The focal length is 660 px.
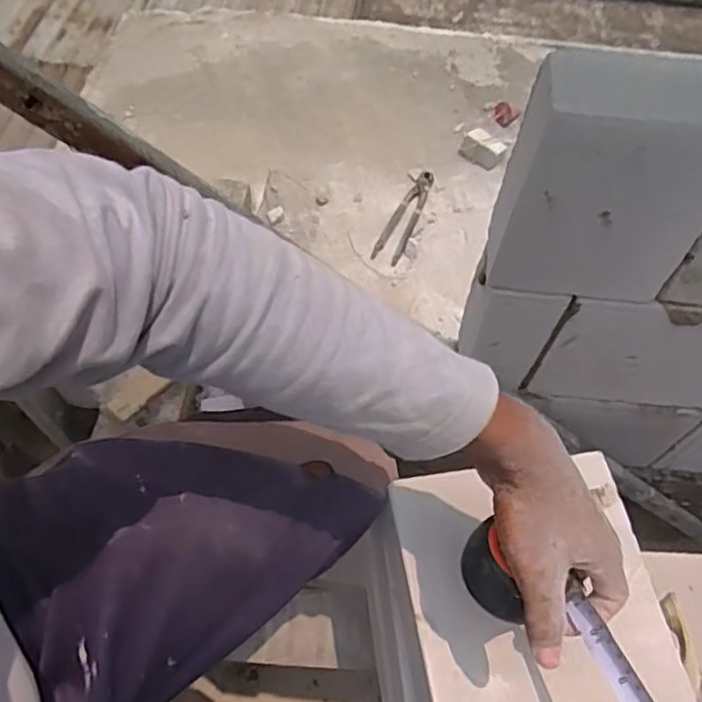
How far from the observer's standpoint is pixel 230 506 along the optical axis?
0.50 m

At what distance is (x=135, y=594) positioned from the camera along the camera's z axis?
1.584 feet

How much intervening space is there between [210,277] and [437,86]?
1208 mm

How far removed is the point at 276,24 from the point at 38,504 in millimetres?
1229

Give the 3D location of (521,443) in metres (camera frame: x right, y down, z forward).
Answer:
(0.096, 0.053, 0.368)

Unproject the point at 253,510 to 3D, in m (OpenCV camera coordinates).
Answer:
(-0.077, 0.126, 0.504)

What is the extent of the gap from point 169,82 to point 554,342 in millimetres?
1022

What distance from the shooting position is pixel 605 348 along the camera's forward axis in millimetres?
702

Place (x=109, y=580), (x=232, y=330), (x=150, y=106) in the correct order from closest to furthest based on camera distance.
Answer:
(x=232, y=330) < (x=109, y=580) < (x=150, y=106)

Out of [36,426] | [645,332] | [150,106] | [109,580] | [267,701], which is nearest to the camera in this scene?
[109,580]

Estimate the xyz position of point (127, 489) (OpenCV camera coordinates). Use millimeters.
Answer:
(-169, 105, 486)

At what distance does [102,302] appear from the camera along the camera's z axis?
27.5cm

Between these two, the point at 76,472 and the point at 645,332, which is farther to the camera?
the point at 645,332

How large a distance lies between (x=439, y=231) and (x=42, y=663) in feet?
3.14

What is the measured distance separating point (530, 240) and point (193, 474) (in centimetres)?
34.6

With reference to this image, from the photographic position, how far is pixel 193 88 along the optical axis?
136.8 centimetres

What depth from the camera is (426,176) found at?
1247 millimetres

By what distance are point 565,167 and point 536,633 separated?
1.102 feet

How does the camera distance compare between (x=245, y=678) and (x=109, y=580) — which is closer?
(x=109, y=580)

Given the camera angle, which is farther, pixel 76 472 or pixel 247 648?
pixel 247 648

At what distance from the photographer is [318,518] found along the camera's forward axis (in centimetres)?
52.3

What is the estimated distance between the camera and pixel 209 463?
50.7cm

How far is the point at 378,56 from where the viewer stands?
1.42 metres
